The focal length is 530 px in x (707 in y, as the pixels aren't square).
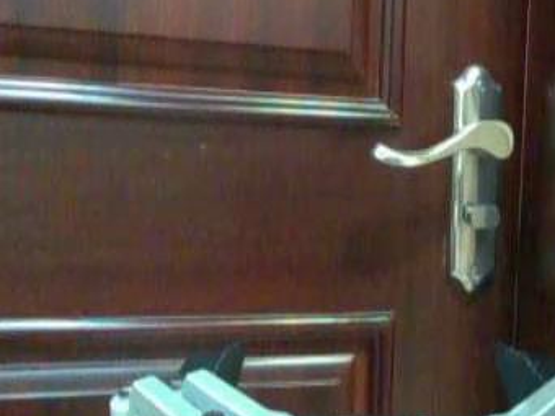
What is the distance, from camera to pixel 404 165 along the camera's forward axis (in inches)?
16.05

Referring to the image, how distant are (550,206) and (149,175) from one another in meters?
0.327

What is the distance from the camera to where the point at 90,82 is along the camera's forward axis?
429 millimetres

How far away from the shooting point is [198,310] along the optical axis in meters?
0.450

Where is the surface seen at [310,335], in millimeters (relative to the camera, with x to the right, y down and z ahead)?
(31, 81, 460)

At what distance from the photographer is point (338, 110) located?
0.445 m

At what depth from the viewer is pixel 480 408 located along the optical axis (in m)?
0.479

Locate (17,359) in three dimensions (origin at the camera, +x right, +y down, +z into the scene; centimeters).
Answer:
(-19.8, 8.7, 44.3)

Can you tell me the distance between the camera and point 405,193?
455 mm

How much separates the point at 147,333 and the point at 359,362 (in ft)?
0.585

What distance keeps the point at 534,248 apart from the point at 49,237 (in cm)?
39.4

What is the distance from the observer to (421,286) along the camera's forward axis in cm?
46.2

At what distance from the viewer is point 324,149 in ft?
1.466

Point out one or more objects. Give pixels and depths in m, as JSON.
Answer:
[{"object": "door", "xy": [144, 108], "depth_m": 0.433}]

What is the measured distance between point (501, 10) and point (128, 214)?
1.126 feet
